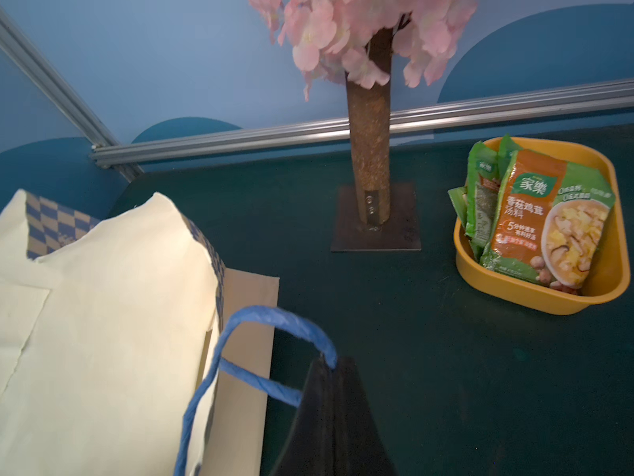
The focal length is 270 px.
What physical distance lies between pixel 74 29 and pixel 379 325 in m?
0.724

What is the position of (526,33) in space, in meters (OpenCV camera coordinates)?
(0.337, -0.306, 0.405)

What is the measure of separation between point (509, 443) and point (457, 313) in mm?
126

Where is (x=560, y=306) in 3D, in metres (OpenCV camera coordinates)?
(0.271, 0.070, 0.294)

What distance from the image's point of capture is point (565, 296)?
0.906ft

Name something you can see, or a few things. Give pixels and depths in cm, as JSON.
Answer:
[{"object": "yellow tub", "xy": [608, 296], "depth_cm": 26.0}]

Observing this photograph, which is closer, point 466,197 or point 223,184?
point 466,197

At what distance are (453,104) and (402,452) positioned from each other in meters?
0.506

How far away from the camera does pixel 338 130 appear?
0.529 meters

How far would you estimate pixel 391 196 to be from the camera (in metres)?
0.491

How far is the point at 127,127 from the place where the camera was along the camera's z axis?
64.5cm

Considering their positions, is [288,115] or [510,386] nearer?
[510,386]

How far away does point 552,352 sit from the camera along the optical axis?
29.9cm

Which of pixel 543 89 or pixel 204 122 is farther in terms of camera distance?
pixel 204 122

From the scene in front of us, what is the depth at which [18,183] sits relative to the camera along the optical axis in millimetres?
536

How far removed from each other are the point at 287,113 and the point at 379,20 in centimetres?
38.4

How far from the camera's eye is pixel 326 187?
55.1cm

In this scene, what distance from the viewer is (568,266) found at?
30.4 centimetres
